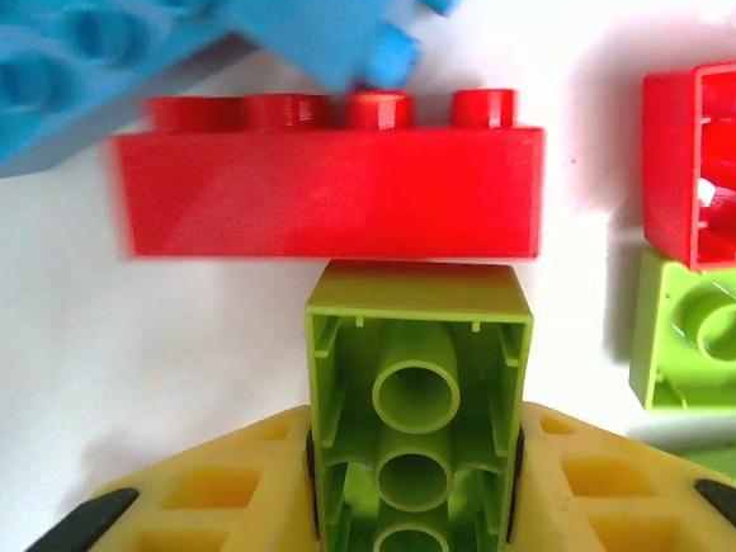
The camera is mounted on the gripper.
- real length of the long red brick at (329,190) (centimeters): 6.2
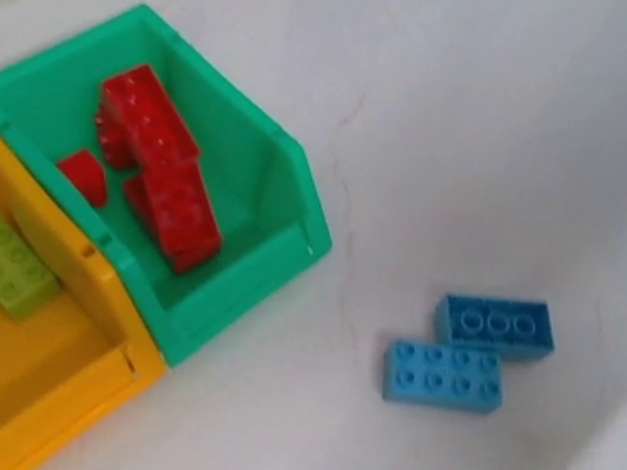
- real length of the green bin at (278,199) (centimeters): 18.4
